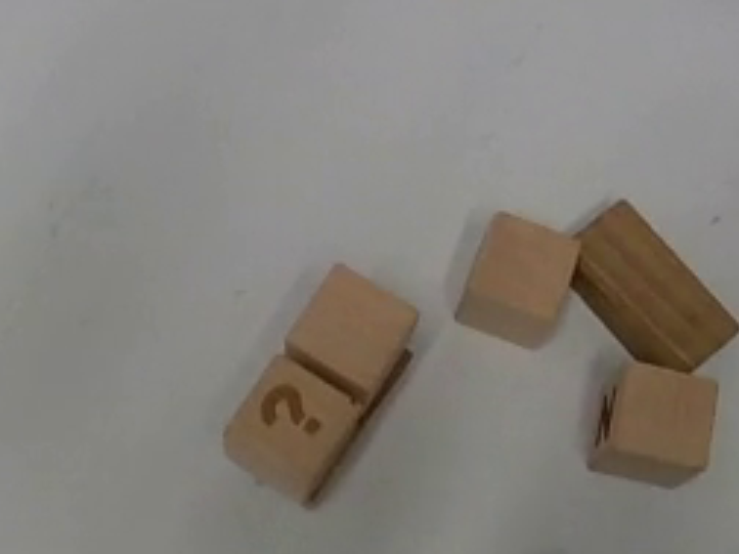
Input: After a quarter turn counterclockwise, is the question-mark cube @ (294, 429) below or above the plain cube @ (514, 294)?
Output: Below
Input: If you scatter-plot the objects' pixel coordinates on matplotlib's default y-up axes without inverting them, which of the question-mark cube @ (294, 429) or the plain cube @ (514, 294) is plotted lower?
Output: The plain cube
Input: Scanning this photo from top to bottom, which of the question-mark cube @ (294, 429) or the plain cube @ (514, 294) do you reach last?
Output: The question-mark cube
